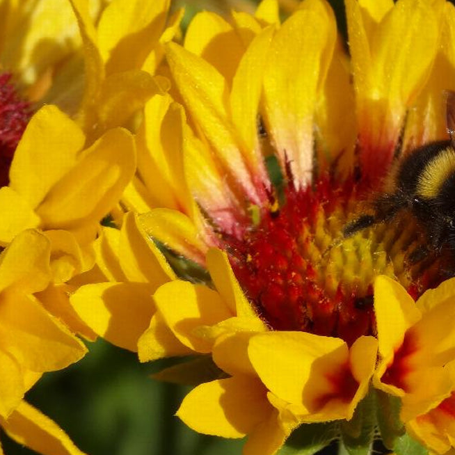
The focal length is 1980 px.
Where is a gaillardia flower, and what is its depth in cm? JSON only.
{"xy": [363, 239], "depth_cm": 21.0}
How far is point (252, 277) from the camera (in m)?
0.208
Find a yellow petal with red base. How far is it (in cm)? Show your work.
Position in the image: (296, 88)
Edge pixels: (295, 184), (303, 10)
Apparent span = sqrt((303 - 295)^2 + (184 - 10)^2) = 174 px
Physical span: about 1.9 cm
Depth = focal length * physical span / apparent span = 1980 * 1.9 / 174 = 21.6 cm
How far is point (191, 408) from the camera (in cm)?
18.0
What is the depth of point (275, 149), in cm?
21.9
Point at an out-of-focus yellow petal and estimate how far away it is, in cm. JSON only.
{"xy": [44, 153], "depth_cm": 18.5}
